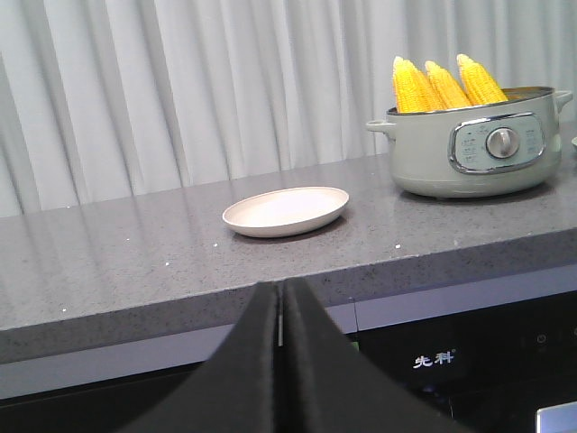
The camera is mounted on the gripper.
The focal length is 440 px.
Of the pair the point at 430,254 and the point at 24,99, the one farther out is the point at 24,99.
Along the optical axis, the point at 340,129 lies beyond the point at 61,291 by 541 mm.
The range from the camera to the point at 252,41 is 1058 mm.
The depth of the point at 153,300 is 502 mm.
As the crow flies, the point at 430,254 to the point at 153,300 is 315 mm.
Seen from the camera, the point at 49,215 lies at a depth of 1056 mm.
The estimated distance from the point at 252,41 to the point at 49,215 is 631 mm.
